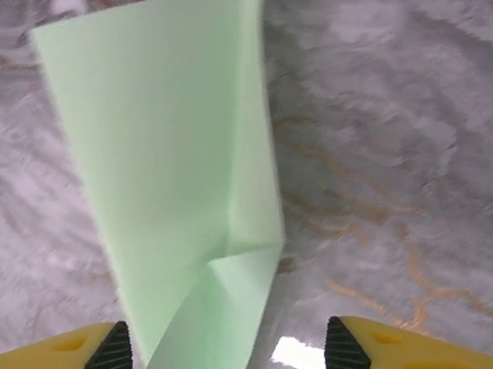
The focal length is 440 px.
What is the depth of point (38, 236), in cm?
21.4
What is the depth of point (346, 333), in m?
0.081
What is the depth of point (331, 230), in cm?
15.2
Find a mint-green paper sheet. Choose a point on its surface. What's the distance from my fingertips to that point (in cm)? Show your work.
Where the fingertips would meet: at (228, 340), depth ≈ 9.3 cm
Mint-green paper sheet: at (155, 80), depth ≈ 14.7 cm
Forward = object depth - fingertip depth = 14.7 - 9.3 = 5.4 cm
Right of the fingertips ≈ -2.4 cm
Down from the fingertips ≈ -6.7 cm
Straight-line distance = √(forward² + right² + down²) = √(5.4² + (-2.4)² + (-6.7)²) = 8.9 cm
